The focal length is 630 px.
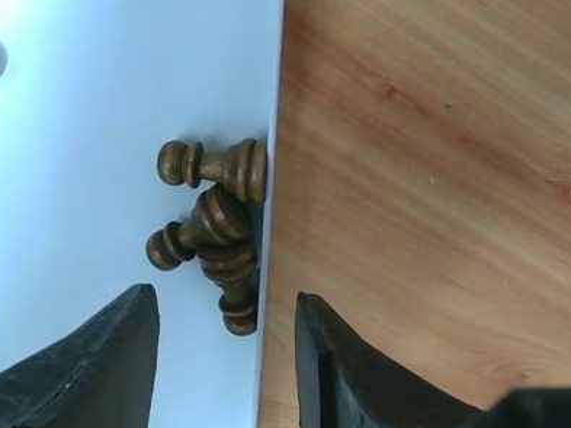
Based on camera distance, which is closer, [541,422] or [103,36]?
[541,422]

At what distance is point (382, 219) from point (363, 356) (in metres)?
0.069

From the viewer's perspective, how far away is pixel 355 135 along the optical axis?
15.6 cm

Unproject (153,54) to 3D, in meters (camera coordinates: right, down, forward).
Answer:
(-0.031, -0.038, 0.147)

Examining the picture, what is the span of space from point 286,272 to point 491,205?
0.056m

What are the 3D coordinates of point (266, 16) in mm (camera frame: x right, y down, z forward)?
(-5, -45, 144)

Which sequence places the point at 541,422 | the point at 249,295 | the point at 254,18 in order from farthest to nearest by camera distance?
the point at 249,295 > the point at 254,18 > the point at 541,422

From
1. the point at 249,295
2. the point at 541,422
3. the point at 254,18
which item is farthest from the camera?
the point at 249,295

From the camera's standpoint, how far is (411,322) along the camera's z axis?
0.576 feet

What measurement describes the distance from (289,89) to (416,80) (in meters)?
0.030

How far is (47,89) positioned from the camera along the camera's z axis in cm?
15.0

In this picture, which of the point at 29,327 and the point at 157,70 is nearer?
the point at 157,70

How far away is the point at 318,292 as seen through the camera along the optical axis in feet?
0.565

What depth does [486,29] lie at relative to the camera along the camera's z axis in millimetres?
146

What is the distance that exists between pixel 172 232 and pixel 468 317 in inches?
3.32

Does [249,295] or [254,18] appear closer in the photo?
[254,18]

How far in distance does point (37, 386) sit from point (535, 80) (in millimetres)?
127

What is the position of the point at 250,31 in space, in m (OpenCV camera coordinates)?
(-0.008, -0.042, 0.145)

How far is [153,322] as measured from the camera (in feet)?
0.463

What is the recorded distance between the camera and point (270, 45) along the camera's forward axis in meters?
0.146

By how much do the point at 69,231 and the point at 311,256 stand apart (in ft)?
0.215

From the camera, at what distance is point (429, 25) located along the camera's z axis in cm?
14.5

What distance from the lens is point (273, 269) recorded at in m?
0.170
